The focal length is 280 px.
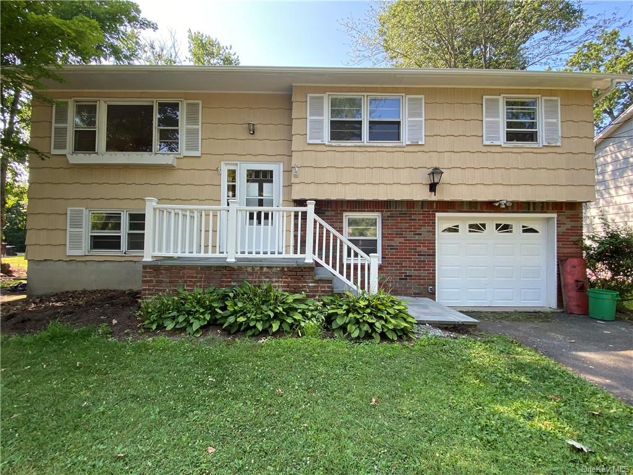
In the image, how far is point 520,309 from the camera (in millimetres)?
6070

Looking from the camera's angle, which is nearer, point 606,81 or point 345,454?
point 345,454

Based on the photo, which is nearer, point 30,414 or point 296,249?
point 30,414

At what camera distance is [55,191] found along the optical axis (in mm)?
6250

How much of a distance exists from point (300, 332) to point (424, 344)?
63.2 inches

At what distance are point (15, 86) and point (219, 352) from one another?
20.2ft

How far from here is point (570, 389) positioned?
267 cm

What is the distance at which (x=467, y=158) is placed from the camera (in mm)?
5973

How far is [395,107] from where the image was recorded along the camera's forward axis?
608cm

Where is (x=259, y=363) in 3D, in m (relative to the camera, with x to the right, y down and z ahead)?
(-0.62, 1.36, 2.98)

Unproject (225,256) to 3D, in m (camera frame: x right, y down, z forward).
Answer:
(-1.56, 0.34, 4.75)

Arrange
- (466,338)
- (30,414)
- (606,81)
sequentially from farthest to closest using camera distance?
(606,81), (466,338), (30,414)

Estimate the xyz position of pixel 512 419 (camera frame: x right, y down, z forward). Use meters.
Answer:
(1.55, 1.44, 2.19)

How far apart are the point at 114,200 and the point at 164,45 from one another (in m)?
10.0

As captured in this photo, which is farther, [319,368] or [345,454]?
[319,368]

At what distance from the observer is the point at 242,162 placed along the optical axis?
6270 mm

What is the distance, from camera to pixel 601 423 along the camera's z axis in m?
2.18

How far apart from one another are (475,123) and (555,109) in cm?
177

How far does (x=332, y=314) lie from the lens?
3.97 m

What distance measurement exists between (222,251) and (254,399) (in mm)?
4327

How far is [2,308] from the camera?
467 centimetres

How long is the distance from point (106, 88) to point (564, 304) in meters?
11.2

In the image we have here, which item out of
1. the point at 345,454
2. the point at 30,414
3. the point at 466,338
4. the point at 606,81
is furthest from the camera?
the point at 606,81
